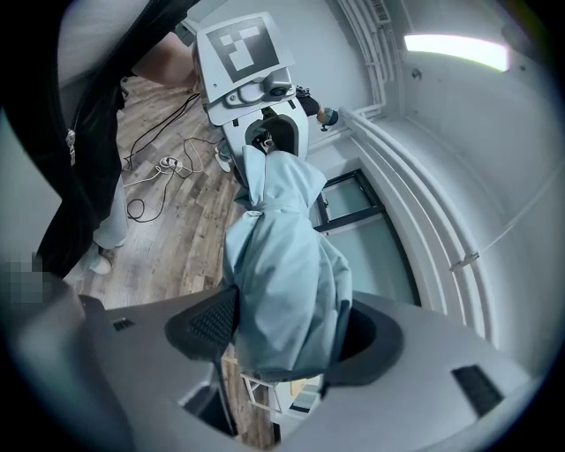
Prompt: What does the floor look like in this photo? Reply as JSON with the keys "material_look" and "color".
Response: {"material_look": "wood planks", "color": "greyish brown"}

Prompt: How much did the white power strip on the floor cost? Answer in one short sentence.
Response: I can't tell what it cost from a photo.

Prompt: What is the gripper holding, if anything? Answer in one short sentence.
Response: It is holding a bunched-up piece of light blue fabric.

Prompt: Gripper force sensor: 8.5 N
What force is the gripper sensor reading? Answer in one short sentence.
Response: The gripper force sensor reads 8.5 N.

Prompt: Is the spot at (282, 274) more distant from the camera than 10 centimeters? (yes/no)
Response: No.

